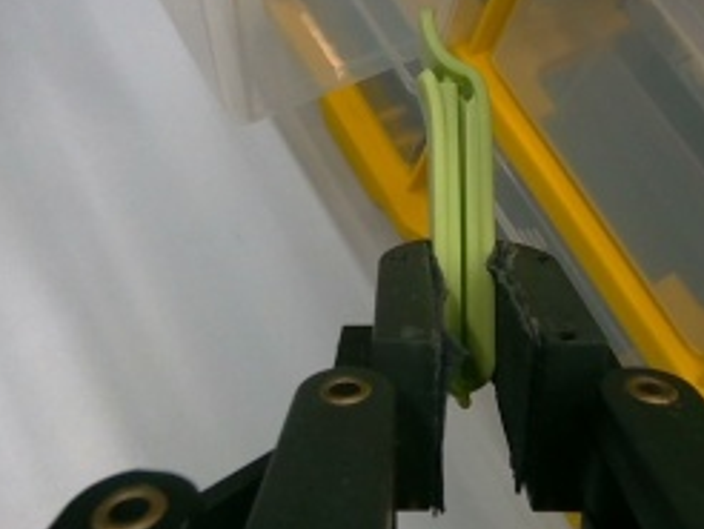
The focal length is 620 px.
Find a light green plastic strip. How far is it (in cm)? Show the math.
Pixel: (450, 90)
Edges: (451, 56), (477, 387)
Size in pixels = √((477 − 451)² + (387 − 56)²) = 332 px
Real size ≈ 4.7 cm
Distance from the camera = focal length × real size ÷ size in pixels = 620 × 4.7 ÷ 332 = 8.8 cm
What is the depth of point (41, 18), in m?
0.310
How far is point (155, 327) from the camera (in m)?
0.266
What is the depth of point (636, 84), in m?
0.156
